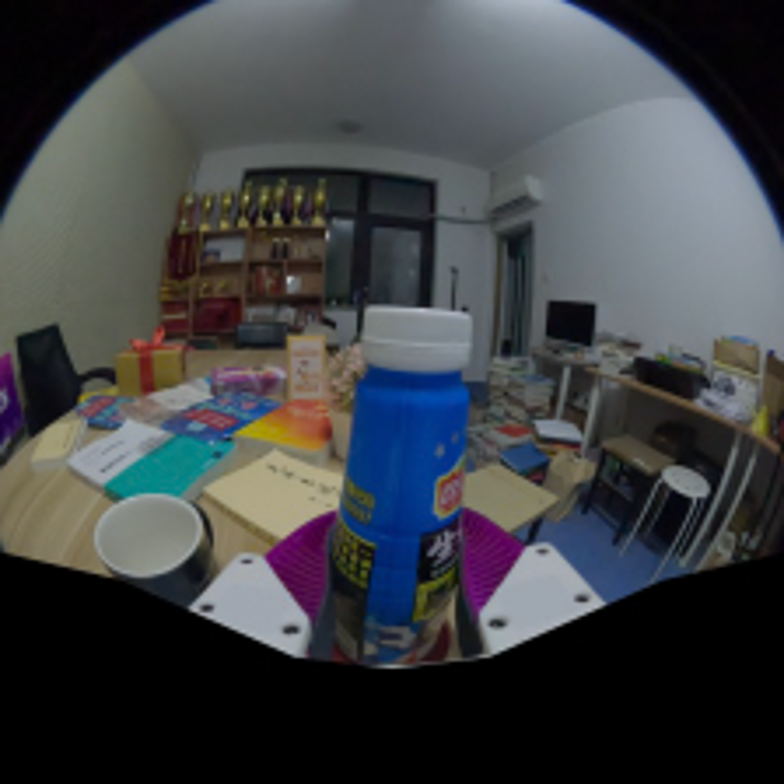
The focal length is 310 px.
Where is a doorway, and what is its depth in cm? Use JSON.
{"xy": [386, 246], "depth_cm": 337.2}
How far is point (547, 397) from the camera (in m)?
2.008
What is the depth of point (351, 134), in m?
2.587
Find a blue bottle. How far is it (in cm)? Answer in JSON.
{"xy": [404, 491], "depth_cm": 8.8}
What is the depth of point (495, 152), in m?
2.755
